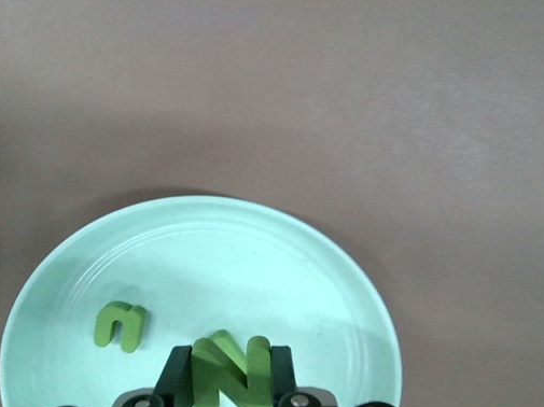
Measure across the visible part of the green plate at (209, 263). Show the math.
Physical span ≈ 17.9 cm
Opposite edges: (9, 317), (381, 299)
Span in the image = √((381 − 9)² + (317 − 299)²) = 372 px
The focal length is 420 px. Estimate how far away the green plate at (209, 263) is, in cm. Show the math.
Distance = focal length × physical span ÷ span in the image = 420 × 17.9 ÷ 372 = 20.2 cm
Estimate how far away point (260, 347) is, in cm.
14.9
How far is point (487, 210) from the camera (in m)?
0.220
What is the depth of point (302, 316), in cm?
22.3
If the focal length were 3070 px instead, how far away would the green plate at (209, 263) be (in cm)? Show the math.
Distance = focal length × physical span ÷ span in the image = 3070 × 17.9 ÷ 372 = 147.7 cm
